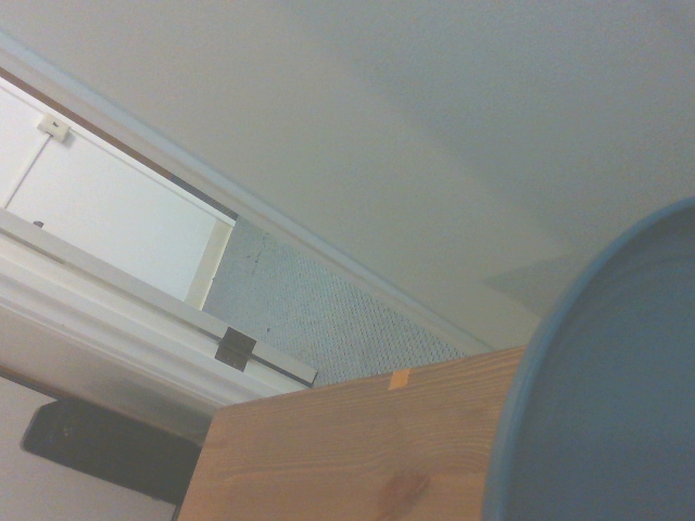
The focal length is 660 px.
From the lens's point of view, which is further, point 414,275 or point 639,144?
point 414,275

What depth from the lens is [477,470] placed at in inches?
16.63

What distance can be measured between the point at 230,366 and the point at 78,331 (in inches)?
18.06

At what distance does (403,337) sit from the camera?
189.8cm

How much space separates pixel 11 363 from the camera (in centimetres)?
205.6

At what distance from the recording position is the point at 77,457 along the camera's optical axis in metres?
1.96

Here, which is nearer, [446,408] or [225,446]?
[446,408]

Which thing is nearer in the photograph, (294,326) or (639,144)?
(639,144)

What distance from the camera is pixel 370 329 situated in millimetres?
2059

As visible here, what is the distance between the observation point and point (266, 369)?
6.885 ft

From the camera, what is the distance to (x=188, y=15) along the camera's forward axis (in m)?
0.67

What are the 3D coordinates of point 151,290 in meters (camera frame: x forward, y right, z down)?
(1.872, -0.555, 0.087)

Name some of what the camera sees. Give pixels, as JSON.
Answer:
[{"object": "plate", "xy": [609, 392]}]

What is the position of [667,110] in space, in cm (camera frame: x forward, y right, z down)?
(63.1, 30.2, -14.2)

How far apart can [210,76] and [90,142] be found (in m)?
2.73

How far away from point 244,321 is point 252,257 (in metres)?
0.45

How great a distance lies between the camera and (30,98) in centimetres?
306.1

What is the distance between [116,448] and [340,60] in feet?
5.48
